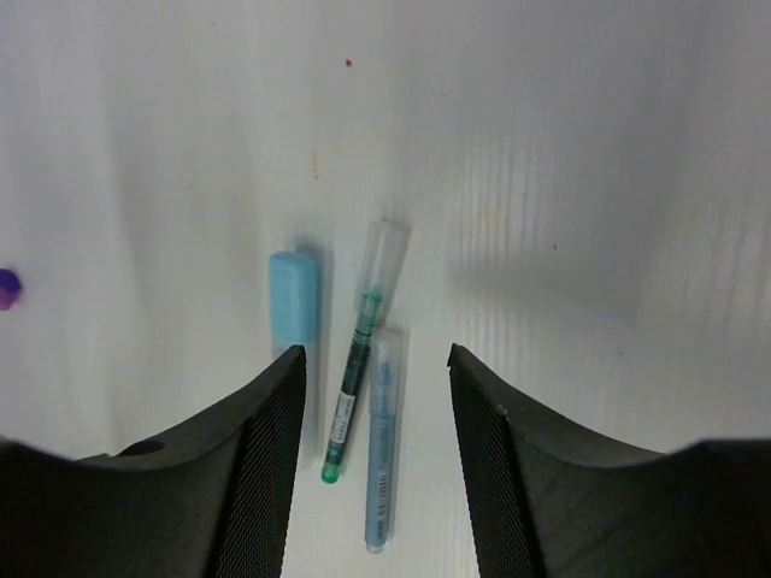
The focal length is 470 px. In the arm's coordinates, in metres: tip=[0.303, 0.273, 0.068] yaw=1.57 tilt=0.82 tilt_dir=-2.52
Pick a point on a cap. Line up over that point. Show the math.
Cap: at (293, 271)
Spot straight below the gripper: (449, 314)
Gap right in the image ≈ -0.068 m
Gap up in the image ≈ 0.014 m
Image right, in the arm's axes = (cos(yaw), sin(yaw)) = (cos(1.57), sin(1.57)) = (0.001, 1.000)
Image up, in the arm's axes = (-sin(yaw), cos(yaw)) = (-1.000, 0.001)
Move = gap right × image right + gap up × image up = -0.068 × (0.001, 1.000) + 0.014 × (-1.000, 0.001) = (-0.014, -0.068) m
Target = tip + move = (0.303, 0.273) + (-0.014, -0.068) = (0.289, 0.205) m
Length of the move = √((-0.014)² + (-0.068)²) = 0.069 m
Already lined up (within 0.02 m)? 0.069 ≥ 0.02, so no
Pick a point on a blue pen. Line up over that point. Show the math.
Blue pen: at (383, 391)
Spot straight below the gripper: (449, 314)
Gap right in the image ≈ -0.029 m
Gap up in the image ≈ -0.040 m
Image right, in the arm's axes = (cos(yaw), sin(yaw)) = (cos(1.57), sin(1.57)) = (0.001, 1.000)
Image up, in the arm's axes = (-sin(yaw), cos(yaw)) = (-1.000, 0.001)
Move = gap right × image right + gap up × image up = -0.029 × (0.001, 1.000) + (-0.040) × (-1.000, 0.001) = (0.040, -0.029) m
Target = tip + move = (0.303, 0.273) + (0.040, -0.029) = (0.343, 0.244) m
Length of the move = √(0.040² + (-0.029)²) = 0.049 m
Already lined up (within 0.02 m)? 0.049 ≥ 0.02, so no
